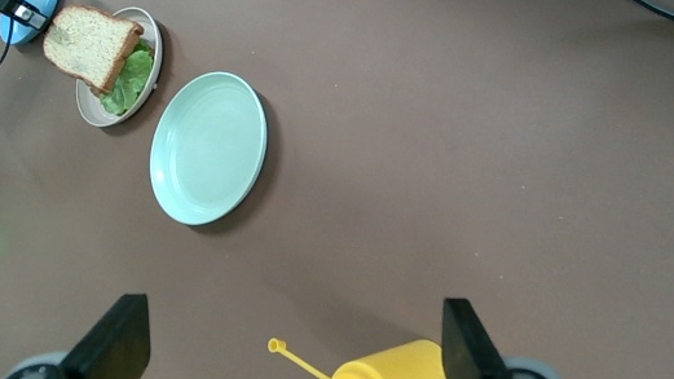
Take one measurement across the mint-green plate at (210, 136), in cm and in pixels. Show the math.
True size ≈ 19.6 cm
Opposite edges: (208, 74), (208, 221)
Apparent size = 221 - 74 = 147 px
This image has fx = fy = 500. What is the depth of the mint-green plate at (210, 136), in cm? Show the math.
Depth = focal length · true size / apparent size = 500 · 19.6 / 147 = 66.7 cm
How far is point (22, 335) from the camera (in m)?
0.788
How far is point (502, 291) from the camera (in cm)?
43.7
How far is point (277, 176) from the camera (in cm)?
59.9
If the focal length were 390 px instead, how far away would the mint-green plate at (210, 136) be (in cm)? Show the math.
Depth = focal length · true size / apparent size = 390 · 19.6 / 147 = 52.0 cm
